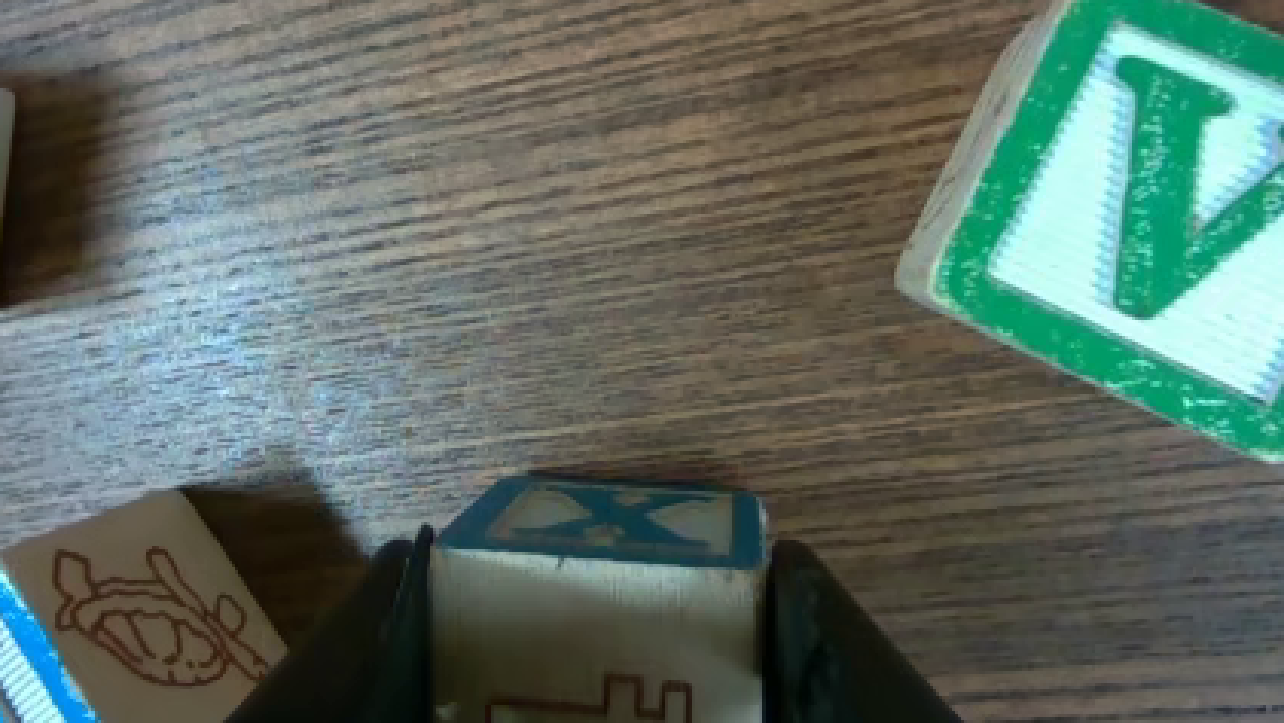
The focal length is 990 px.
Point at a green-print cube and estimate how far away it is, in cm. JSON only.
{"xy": [1187, 193], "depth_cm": 7.6}
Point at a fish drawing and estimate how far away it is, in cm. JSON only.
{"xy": [175, 642], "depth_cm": 10.9}
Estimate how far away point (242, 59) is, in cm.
12.9
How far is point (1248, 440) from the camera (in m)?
0.074
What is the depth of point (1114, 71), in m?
0.077
